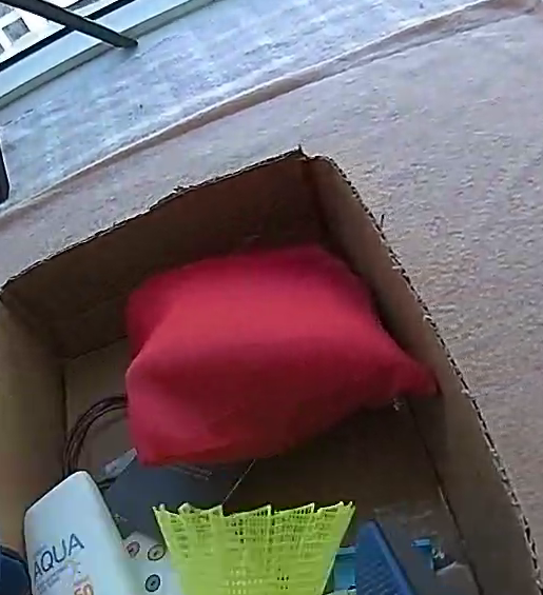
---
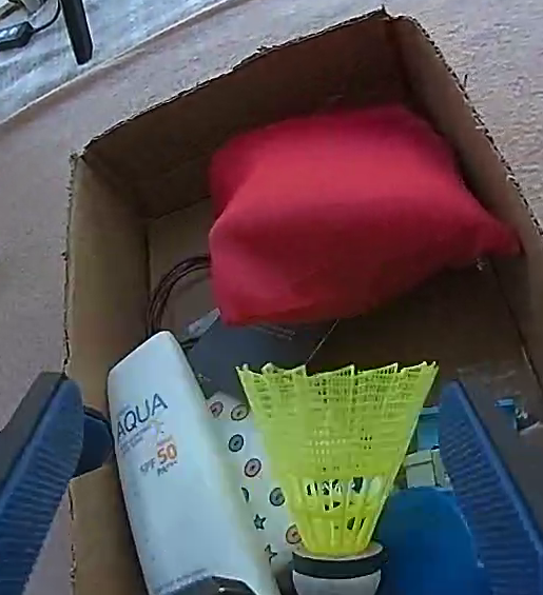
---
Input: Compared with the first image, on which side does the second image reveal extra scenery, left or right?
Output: left
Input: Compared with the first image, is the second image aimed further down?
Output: yes
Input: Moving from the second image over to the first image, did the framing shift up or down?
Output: up
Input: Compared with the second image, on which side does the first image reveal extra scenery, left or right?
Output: right
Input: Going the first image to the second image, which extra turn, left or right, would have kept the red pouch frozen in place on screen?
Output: right
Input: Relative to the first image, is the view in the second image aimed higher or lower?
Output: lower
